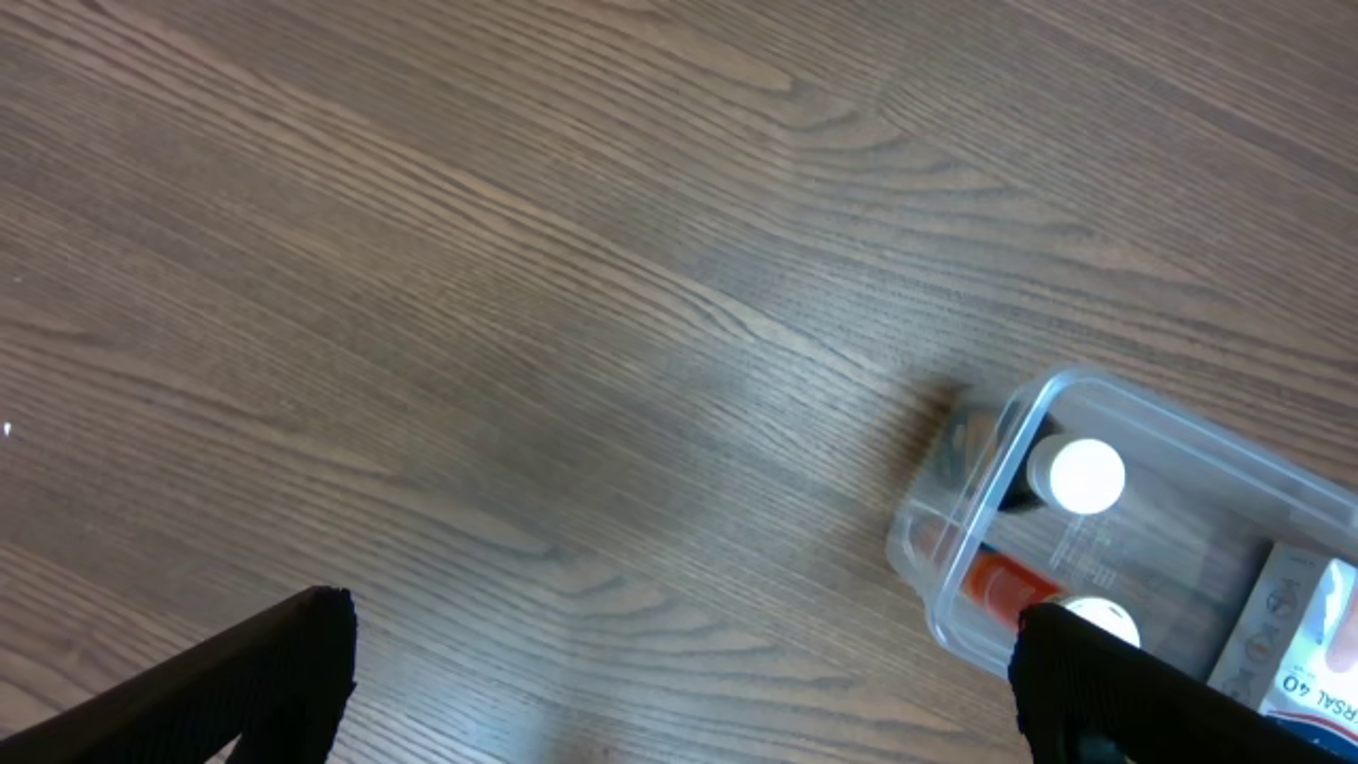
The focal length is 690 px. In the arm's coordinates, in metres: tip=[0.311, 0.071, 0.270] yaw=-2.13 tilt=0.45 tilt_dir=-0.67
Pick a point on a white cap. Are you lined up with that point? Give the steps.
White cap: pixel (1076, 470)
Going straight down, the gripper lands at: (654, 441)
Offset right in the picture ≈ 0.161 m
Offset up in the picture ≈ 0.001 m
Picture right, in the arm's axes = (cos(yaw), sin(yaw)) = (cos(-2.13), sin(-2.13)) = (-0.531, -0.848)
Picture up, in the arm's axes = (-sin(yaw), cos(yaw)) = (0.848, -0.531)
Move = offset right · picture right + offset up · picture up = 0.161 · (-0.531, -0.848) + 0.001 · (0.848, -0.531) = (-0.085, -0.137) m
New position = tip + move = (0.311, 0.071) + (-0.085, -0.137) = (0.226, -0.066) m
Length of the move = √((-0.085)² + (-0.137)²) = 0.161 m
Lined up (within 0.02 m)? 0.161 ≥ 0.02, so no
